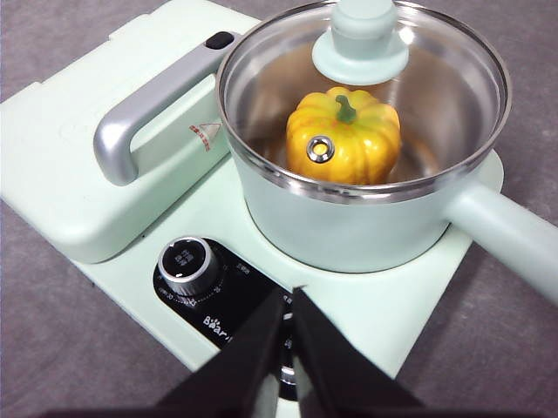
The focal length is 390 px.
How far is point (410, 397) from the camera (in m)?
0.069
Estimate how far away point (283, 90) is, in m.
0.272
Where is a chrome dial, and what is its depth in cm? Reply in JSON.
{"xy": [187, 264], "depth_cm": 24.1}
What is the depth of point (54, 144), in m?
0.289
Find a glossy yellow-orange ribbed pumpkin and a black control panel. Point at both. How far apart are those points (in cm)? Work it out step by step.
Glossy yellow-orange ribbed pumpkin: pixel (344, 134), depth: about 25.2 cm
Black control panel: pixel (219, 300), depth: about 24.8 cm
Offset across the image: about 13.3 cm
Depth offset = 25.2 - 24.8 = 0.4 cm
Total distance = sqrt(offset across the image^2 + depth offset^2) = sqrt(13.3^2 + 0.4^2) = 13.3 cm
